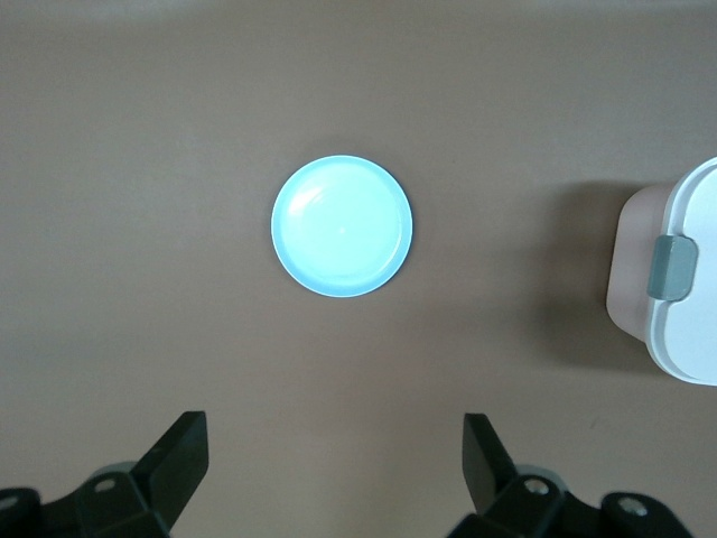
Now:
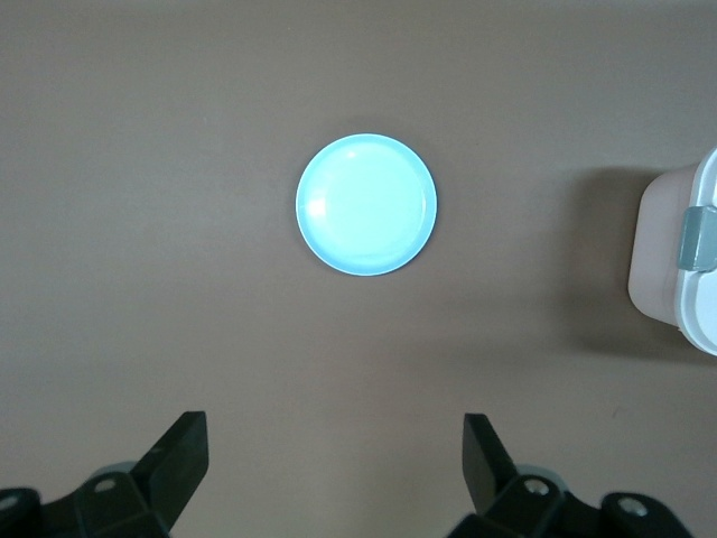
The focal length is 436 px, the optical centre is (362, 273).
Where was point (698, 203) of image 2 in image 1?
[669, 232]
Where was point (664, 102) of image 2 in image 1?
[646, 113]
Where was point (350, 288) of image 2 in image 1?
[329, 307]
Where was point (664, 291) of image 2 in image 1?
[638, 314]
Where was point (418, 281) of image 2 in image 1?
[396, 299]
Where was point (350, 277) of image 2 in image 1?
[326, 298]
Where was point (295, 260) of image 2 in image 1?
[274, 281]
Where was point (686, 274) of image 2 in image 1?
[655, 301]
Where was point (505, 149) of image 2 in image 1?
[482, 165]
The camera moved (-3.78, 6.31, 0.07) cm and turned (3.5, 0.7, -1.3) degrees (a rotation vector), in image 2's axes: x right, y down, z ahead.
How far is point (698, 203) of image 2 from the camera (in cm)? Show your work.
In image 1: (669, 232)
Lens distortion: small
Corrected for the turn = (669, 232) rotated by (-3.5, -0.7, 1.3) degrees = (661, 266)
Shift in y = 266 - 203 = 63 px
Pixels from centre = 266 - 273 = -7 px
Depth = (focal length * move down - pixels from centre * move ahead) / shift = (436 * 6.31 - (-7) * 0.07) / 63 = (2751.16 - (-0.49)) / 63 = 2751.65 / 63 = 43.7 cm
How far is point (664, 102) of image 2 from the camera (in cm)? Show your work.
In image 1: (646, 113)
Lens distortion: small
Corrected for the turn = (646, 113) rotated by (-3.5, -0.7, 1.3) degrees = (636, 150)
Shift in y = 150 - 102 = 48 px
Pixels from centre = 150 - 273 = -123 px
Depth = (focal length * move down - pixels from centre * move ahead) / shift = (436 * 6.31 - (-123) * 0.07) / 48 = (2751.16 - (-8.61)) / 48 = 2759.77 / 48 = 57.5 cm
